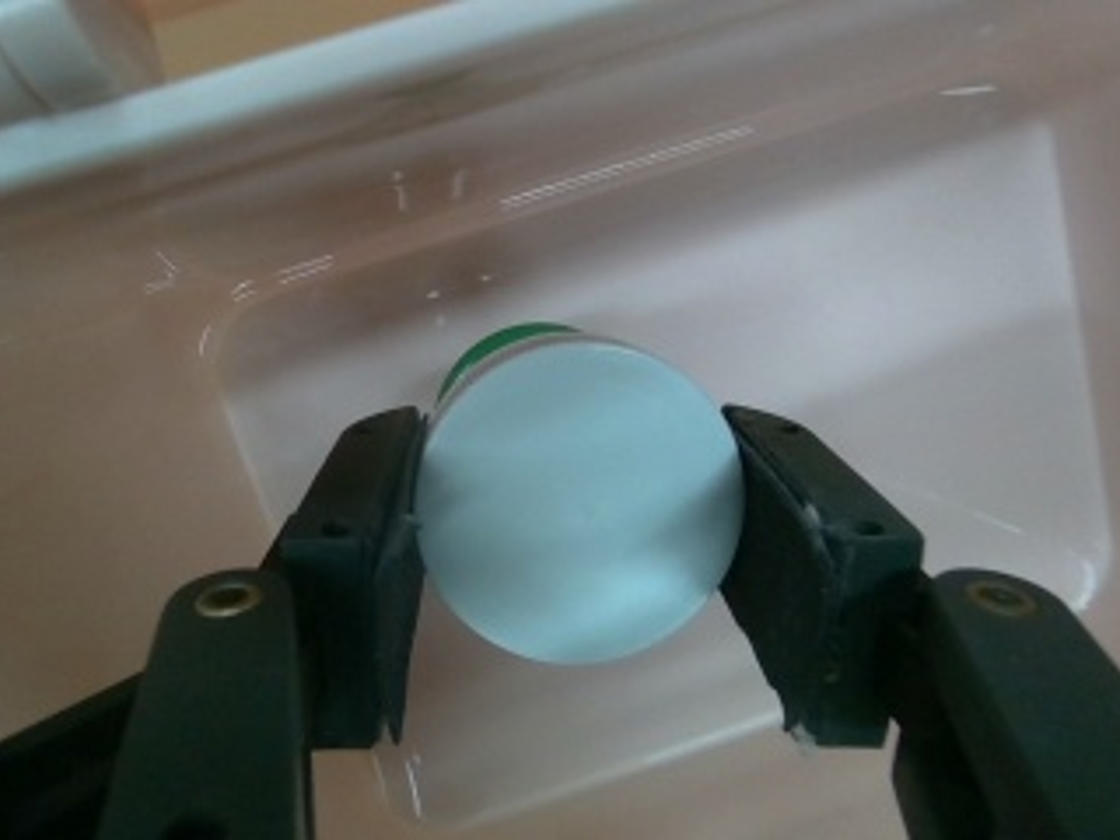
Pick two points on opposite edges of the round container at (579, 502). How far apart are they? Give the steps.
Real size ≈ 4.1 cm
Edges: (581, 334), (581, 663)
Size in the image = 663 − 334 = 329 px
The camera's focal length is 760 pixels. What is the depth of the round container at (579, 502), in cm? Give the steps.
Depth = focal length × real size ÷ size in the image = 760 × 4.1 ÷ 329 = 9.5 cm
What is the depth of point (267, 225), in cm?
16.4
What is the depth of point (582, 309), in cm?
17.5
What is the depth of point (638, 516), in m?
0.093
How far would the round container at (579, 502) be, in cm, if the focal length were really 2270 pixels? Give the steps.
Depth = focal length × real size ÷ size in the image = 2270 × 4.1 ÷ 329 = 28.3 cm
